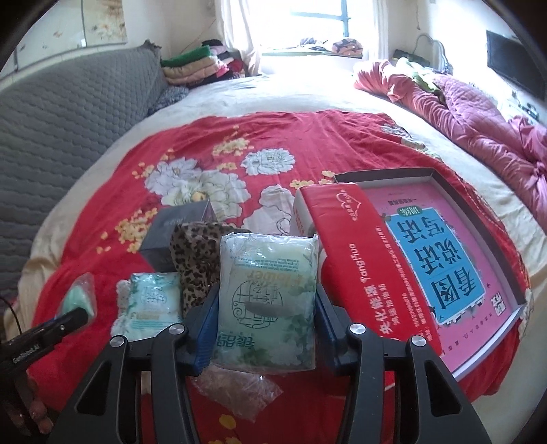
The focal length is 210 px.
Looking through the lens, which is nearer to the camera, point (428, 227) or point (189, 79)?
point (428, 227)

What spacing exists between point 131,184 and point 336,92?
94.8 centimetres

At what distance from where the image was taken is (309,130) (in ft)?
1.601

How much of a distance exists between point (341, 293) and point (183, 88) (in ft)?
5.668

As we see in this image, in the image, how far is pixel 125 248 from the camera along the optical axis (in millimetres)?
274

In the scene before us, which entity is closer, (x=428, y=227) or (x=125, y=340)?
(x=125, y=340)

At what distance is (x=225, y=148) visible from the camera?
453 mm

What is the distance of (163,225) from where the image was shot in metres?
0.222

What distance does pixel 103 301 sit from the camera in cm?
21.3

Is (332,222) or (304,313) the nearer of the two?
(304,313)

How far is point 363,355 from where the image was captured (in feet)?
0.198

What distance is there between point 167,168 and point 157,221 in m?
0.267

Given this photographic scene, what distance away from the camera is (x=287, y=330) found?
0.095 metres

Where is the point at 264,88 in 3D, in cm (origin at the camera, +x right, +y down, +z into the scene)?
(-3.0, -78.5, 94.9)

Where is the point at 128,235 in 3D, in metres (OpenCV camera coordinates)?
(-0.231, 0.003, 0.291)

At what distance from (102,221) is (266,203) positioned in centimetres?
32.8

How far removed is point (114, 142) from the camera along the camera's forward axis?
0.702 meters

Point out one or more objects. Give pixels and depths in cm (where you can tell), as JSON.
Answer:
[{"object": "dark box", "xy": [178, 222]}, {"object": "bagged green ball", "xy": [80, 301]}, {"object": "flat pink box", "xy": [444, 253], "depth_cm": 21.4}, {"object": "pink quilt", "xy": [479, 113]}, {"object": "red carton", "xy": [349, 246], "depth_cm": 14.6}, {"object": "leopard-print cloth", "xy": [195, 253], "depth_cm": 18.0}]
